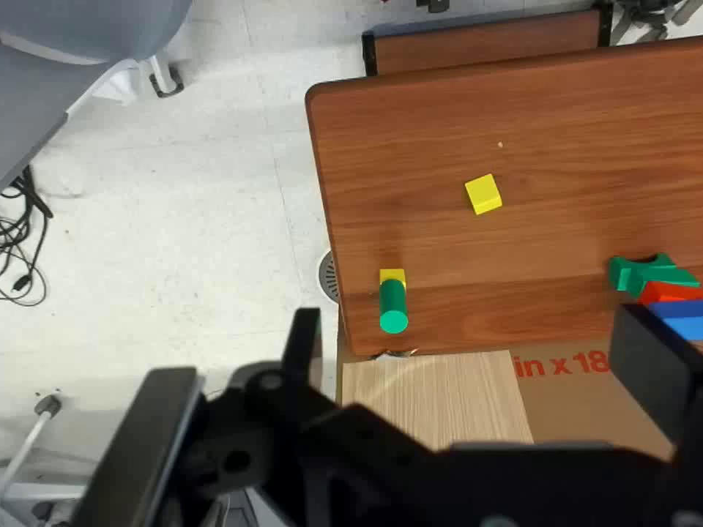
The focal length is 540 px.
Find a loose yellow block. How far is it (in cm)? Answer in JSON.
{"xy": [484, 193], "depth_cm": 57.1}
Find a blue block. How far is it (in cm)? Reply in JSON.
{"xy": [690, 323], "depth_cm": 54.5}
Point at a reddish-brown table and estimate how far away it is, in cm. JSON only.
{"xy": [643, 147], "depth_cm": 55.3}
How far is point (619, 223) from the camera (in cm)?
59.8
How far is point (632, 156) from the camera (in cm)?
55.7
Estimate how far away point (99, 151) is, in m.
1.373
